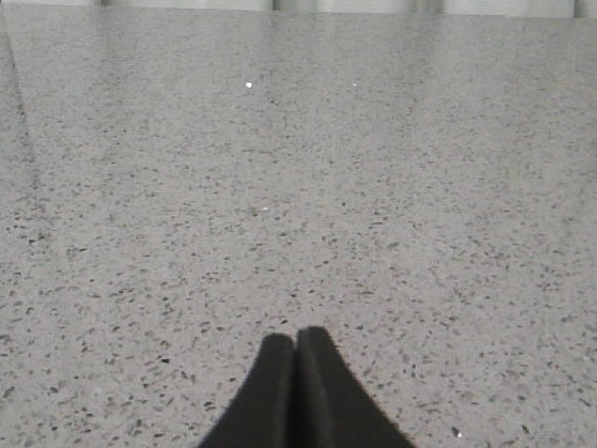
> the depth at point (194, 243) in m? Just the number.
0.25
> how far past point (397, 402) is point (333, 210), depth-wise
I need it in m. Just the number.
0.09
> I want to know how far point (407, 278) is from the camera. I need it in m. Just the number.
0.24
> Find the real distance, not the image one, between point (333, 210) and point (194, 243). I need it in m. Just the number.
0.07
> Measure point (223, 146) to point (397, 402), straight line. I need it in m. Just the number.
0.19
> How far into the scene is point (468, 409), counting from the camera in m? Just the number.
0.18
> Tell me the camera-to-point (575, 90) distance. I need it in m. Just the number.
0.41
